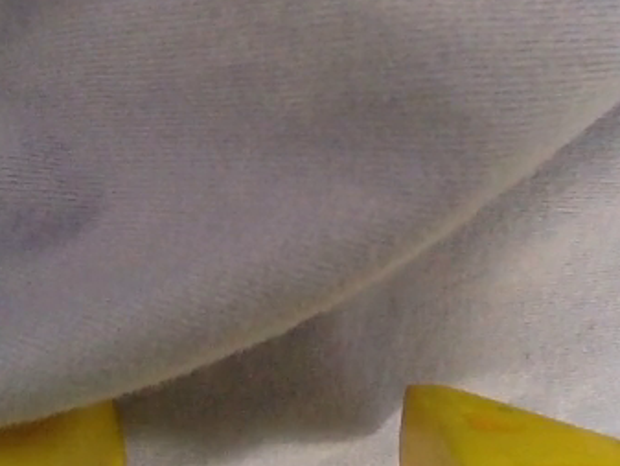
<question>what is distance of the surface at 361,172 to the camera
I need it in inches. Just the number.</question>
<answer>3.2</answer>
<question>How far does the camera sit from the surface at 2,463 (inches)? Just the number.</question>
<answer>2.8</answer>
<question>Checking: how far is the surface at 238,65 from my camera right now (inches)? Just the number.</question>
<answer>3.1</answer>
<question>Report the depth value at the surface at 446,446. I need it in inches. Just the number.</question>
<answer>3.1</answer>
<question>Camera-to-surface at 225,124 range (inches)? Just the number.</question>
<answer>3.2</answer>
<question>Checking: how far is the surface at 225,376 from the surface at 409,249 (inches)? Just the number.</question>
<answer>1.2</answer>
<question>please estimate depth for the surface at 225,376
I need it in inches. Just the number.</question>
<answer>3.7</answer>
<question>Range to the surface at 409,249 (inches)? Just the number.</question>
<answer>3.3</answer>
